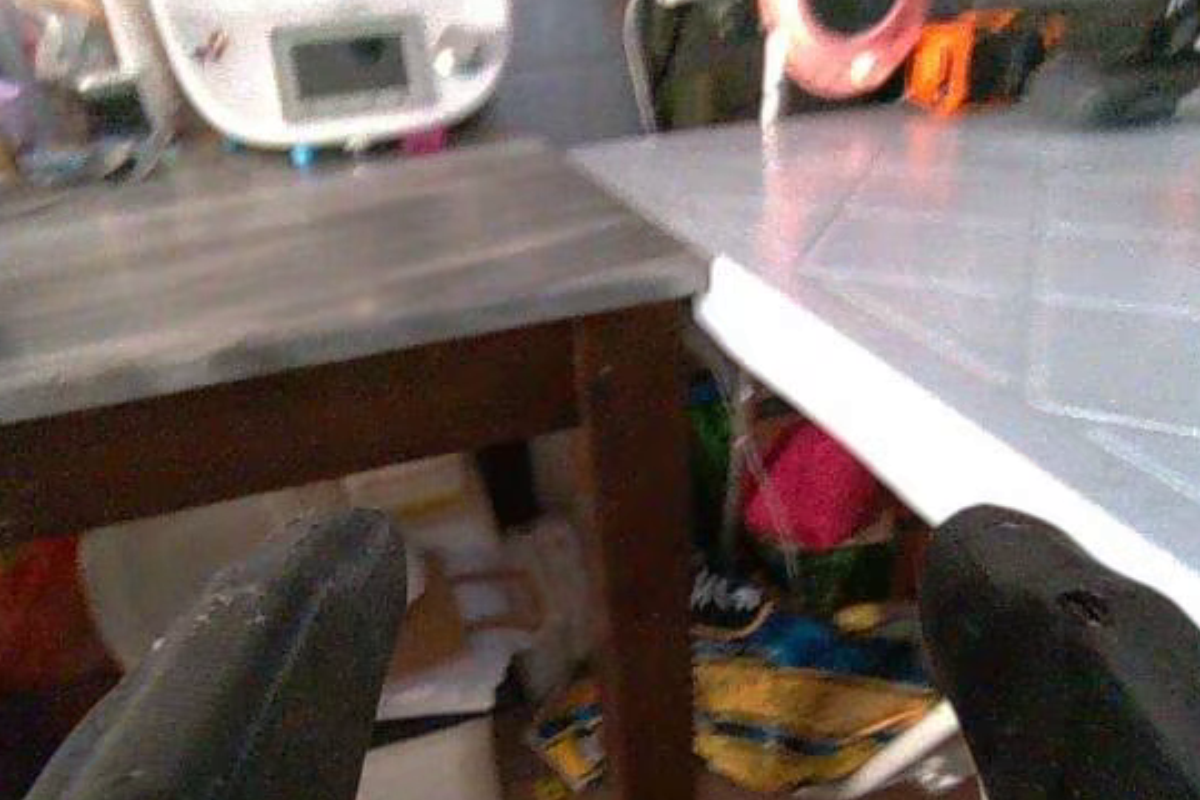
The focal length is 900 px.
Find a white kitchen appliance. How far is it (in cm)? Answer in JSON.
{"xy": [294, 61], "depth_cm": 72.4}
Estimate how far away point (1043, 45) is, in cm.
67.8
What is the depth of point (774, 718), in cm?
85.6
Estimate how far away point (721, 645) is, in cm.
88.6
